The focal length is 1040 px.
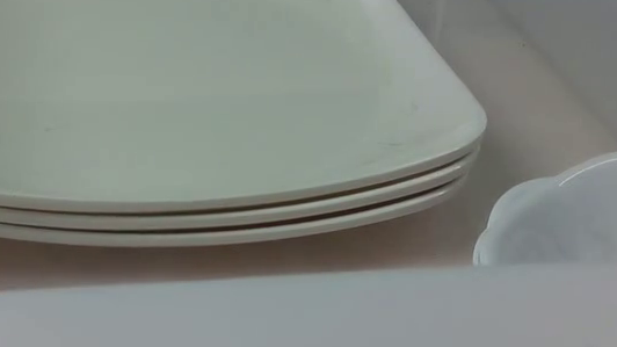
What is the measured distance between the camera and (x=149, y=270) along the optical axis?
352 millimetres

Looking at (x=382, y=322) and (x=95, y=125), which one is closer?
(x=382, y=322)

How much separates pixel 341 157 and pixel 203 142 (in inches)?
2.14

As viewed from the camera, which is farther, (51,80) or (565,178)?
(51,80)

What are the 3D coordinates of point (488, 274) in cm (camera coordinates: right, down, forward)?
(2.5, 1.4, 15.1)

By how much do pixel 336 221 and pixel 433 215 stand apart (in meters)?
0.06

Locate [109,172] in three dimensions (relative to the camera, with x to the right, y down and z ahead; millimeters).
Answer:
(-73, 0, 382)

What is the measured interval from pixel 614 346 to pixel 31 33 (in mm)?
374

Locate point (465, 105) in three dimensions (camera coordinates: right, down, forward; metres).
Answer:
(0.058, -0.025, 0.398)

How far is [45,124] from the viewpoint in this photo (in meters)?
0.41

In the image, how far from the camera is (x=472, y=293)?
148mm

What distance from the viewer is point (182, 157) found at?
1.300 feet

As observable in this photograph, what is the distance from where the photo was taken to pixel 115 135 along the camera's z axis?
40.5 cm

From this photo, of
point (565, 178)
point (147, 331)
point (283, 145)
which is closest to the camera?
point (147, 331)

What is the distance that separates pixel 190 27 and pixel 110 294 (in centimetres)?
35.7

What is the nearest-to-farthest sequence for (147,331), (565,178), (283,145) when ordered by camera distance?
(147,331) < (565,178) < (283,145)

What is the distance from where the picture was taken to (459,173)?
14.52 inches

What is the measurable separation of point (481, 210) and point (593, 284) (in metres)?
0.25

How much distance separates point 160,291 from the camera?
145 mm

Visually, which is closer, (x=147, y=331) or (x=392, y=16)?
(x=147, y=331)

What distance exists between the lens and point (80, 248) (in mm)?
356

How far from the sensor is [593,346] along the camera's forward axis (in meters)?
0.14

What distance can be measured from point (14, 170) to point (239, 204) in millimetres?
91
